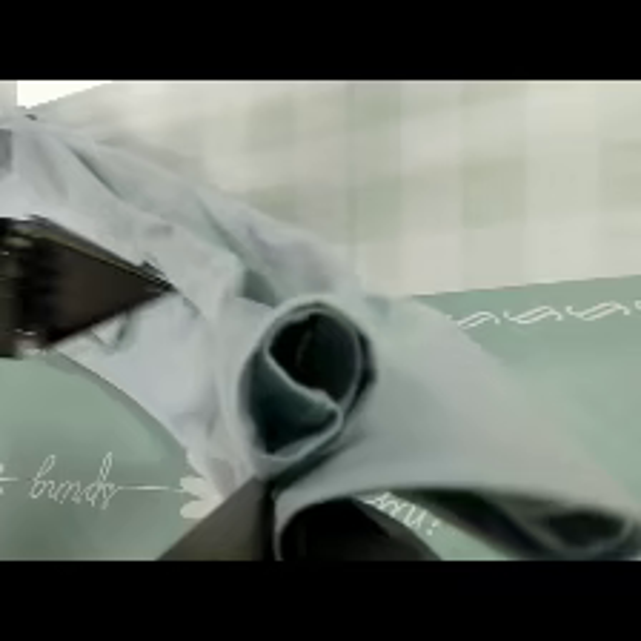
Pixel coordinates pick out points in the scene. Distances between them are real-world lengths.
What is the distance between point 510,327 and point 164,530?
29.5cm

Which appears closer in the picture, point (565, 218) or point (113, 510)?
point (565, 218)

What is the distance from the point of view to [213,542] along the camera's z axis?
13.7 cm

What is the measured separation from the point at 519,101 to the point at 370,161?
0.097 meters

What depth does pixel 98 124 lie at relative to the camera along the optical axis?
553mm

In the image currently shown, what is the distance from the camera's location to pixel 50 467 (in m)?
0.560

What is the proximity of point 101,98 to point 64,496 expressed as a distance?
0.336 meters

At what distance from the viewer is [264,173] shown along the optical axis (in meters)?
0.479

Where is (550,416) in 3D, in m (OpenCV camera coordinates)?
(0.159, 0.035, 0.382)

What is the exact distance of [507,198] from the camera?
15.71 inches

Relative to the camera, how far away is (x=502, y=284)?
1.310 feet

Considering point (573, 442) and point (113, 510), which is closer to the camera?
point (573, 442)

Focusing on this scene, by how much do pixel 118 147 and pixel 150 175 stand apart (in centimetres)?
4.4

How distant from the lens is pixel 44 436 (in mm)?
567

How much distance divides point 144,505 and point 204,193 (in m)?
0.247

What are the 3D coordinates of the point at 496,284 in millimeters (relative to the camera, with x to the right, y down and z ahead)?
(133, -44, 401)

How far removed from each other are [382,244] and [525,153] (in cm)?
10.1

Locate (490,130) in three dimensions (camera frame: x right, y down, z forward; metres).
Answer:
(0.131, -0.139, 0.404)

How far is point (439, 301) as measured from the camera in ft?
1.366

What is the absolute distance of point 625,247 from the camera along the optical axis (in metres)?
0.369
